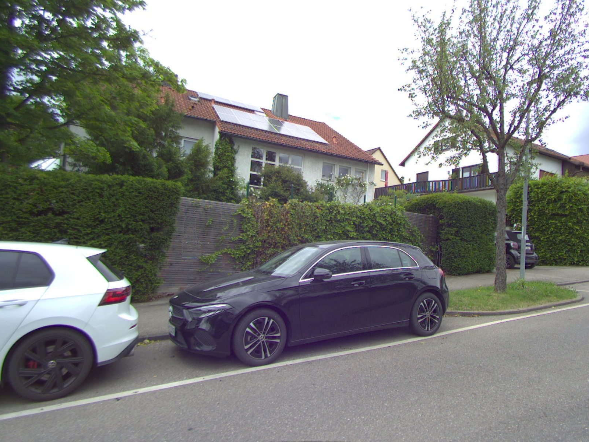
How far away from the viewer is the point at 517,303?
726 cm

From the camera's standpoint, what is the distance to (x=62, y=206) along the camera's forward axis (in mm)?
6992

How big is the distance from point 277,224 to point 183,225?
2.39 meters

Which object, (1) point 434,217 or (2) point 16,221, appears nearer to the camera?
(2) point 16,221

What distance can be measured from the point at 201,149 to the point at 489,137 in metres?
10.6

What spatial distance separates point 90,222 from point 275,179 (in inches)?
353

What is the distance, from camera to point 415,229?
40.1ft

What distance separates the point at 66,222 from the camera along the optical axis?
23.2ft

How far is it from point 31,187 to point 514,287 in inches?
419

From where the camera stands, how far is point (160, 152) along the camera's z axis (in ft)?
47.9

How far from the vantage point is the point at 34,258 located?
3.53 m

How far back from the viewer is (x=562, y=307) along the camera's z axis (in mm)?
6952

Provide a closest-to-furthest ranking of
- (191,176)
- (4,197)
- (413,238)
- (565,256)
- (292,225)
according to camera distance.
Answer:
(4,197), (292,225), (413,238), (191,176), (565,256)

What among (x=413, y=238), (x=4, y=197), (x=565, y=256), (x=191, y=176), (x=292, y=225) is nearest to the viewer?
(x=4, y=197)

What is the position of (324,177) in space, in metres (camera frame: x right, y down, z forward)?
(1.60, -2.22, 19.16)

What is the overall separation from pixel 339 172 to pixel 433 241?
30.2 ft

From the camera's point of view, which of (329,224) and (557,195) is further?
(557,195)

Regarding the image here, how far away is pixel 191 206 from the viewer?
29.1 feet

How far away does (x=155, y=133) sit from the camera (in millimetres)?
14245

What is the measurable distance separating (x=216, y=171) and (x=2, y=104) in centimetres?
885

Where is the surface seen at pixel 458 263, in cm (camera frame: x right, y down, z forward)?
(563, 139, 1213)

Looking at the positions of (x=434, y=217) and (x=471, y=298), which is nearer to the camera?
(x=471, y=298)

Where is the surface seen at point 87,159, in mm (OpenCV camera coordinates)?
(-7508, -2145, 13596)
